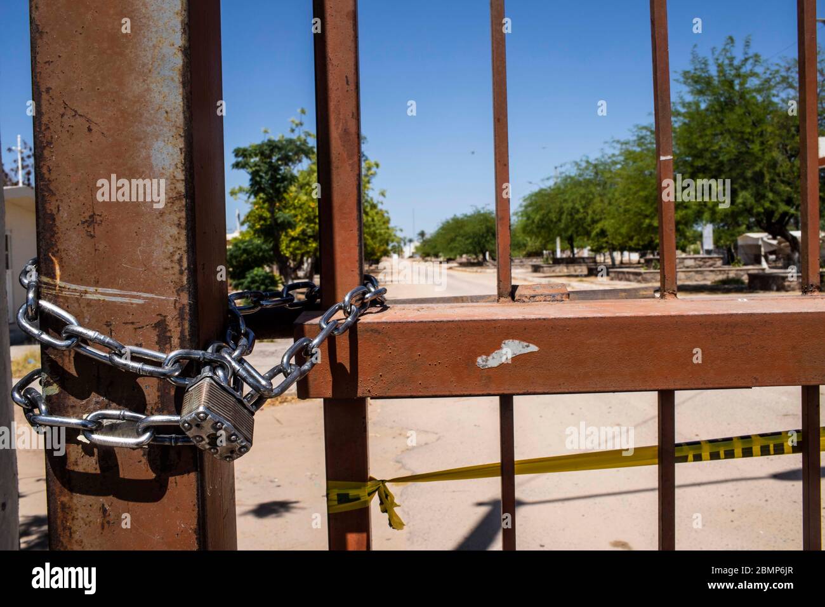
(1) Is the breadth of the silver padlock at 217,420 smaller than 1.8 centimetres? (Y/N)
Solution: N.
(2) Report the depth value at the metal chain at 176,361. No need to be exact. Say it as you would aloud.
Solution: Fifty-six centimetres.
